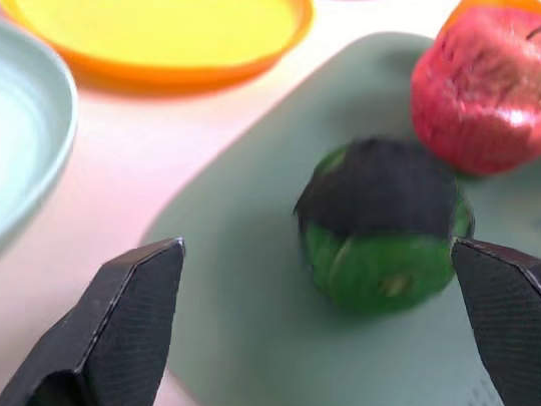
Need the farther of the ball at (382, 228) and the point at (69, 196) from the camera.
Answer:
the point at (69, 196)
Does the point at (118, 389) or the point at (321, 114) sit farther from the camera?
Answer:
the point at (321, 114)
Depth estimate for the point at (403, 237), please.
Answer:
approx. 11.8 centimetres
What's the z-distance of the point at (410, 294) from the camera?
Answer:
approx. 12.7 centimetres
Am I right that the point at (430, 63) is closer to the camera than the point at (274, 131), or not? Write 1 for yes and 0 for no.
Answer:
1
